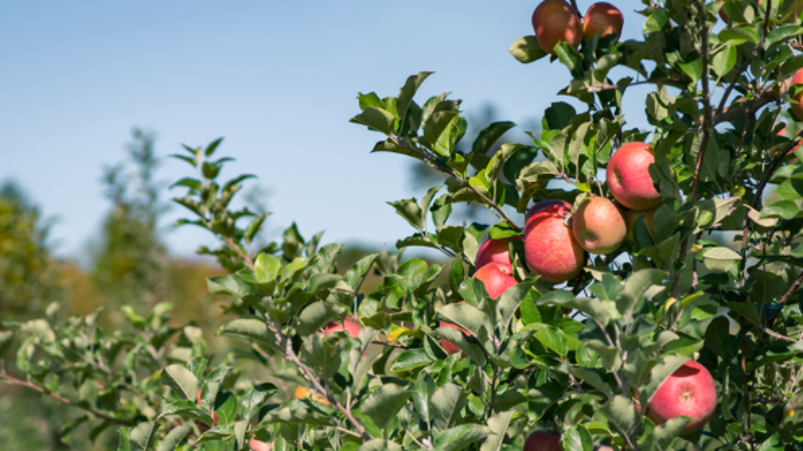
the ripe apple at pixel (552, 243) depth estimate: 111 centimeters.
pixel (499, 194) range from camera: 119 centimeters.
camera depth of pixel (604, 207): 108 centimeters.
pixel (397, 313) z distance from camera: 121 centimeters.
pixel (466, 171) observed depth: 119 centimeters.
